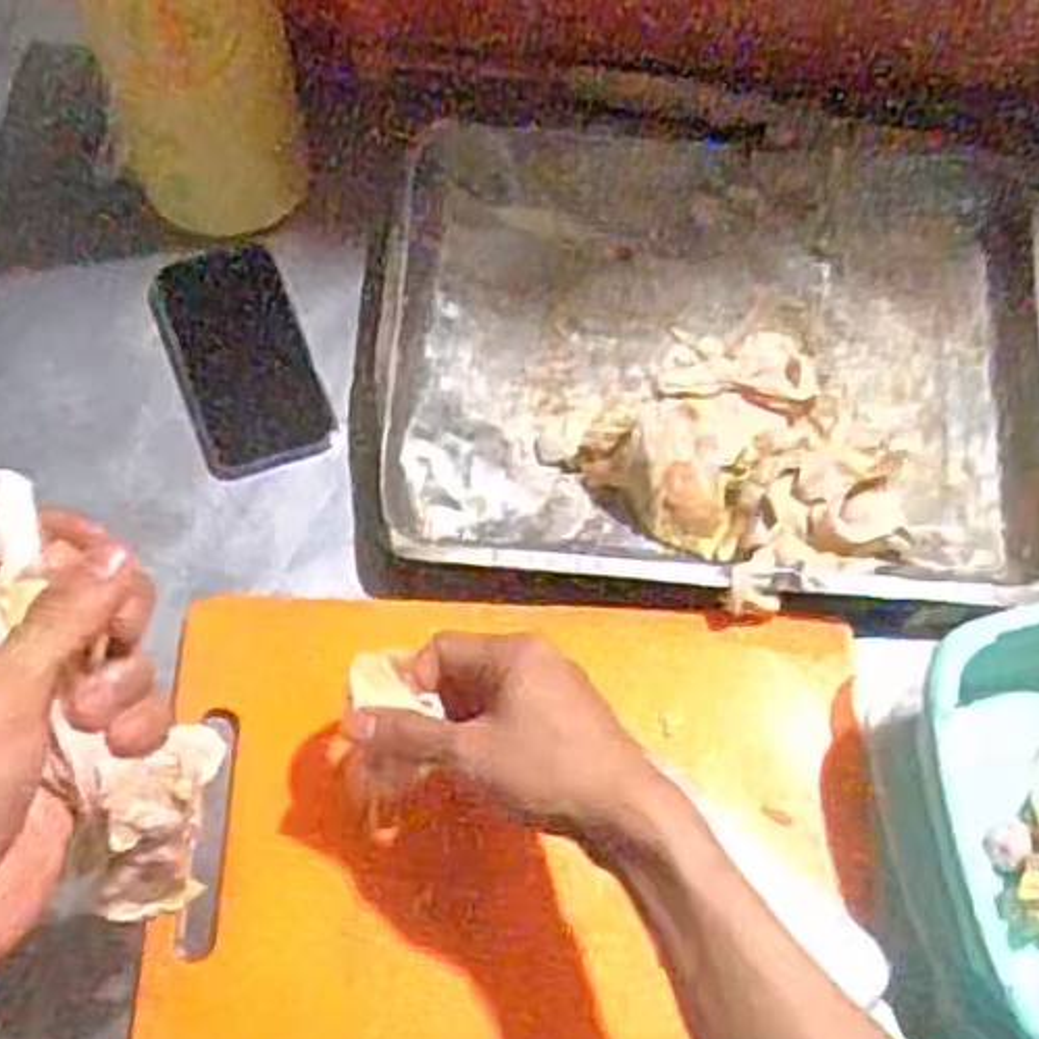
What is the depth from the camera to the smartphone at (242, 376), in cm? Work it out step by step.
Edge pixels: (198, 252), (276, 468)
Actual size across the line of sight ~ 13.6 cm
Apparent size = sqrt((276 - 198)**2 + (468 - 252)**2) = 230 px
Focal length ~ 1200 px
Distance = focal length * actual size / apparent size = 1200 * 13.6 / 230 = 71.0 cm
